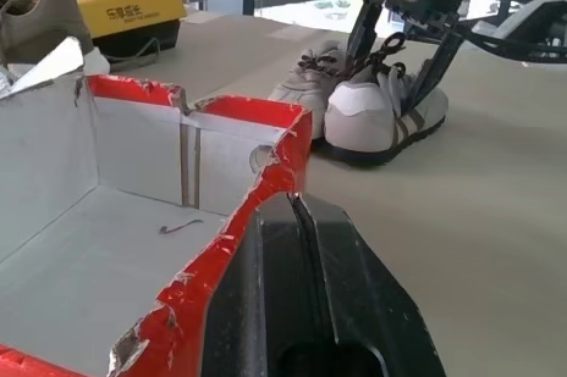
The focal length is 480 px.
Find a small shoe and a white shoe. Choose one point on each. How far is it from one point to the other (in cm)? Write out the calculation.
Small shoe: at (308, 87), depth ≈ 37.7 cm
White shoe: at (368, 123), depth ≈ 33.9 cm
Offset in the image plane ≈ 5.1 cm
Depth offset = 37.7 − 33.9 = 3.8 cm
Total distance = √(offset in the image plane² + depth offset²) = √(5.1² + 3.8²) = 6.4 cm
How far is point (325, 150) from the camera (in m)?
0.375
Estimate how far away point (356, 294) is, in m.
0.063
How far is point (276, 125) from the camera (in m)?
0.260
